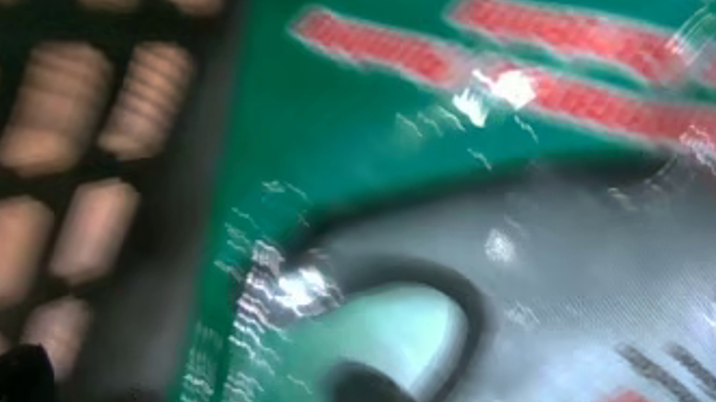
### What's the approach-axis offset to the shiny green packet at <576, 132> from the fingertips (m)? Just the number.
0.027

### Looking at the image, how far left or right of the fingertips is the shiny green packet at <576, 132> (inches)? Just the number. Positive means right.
1.1

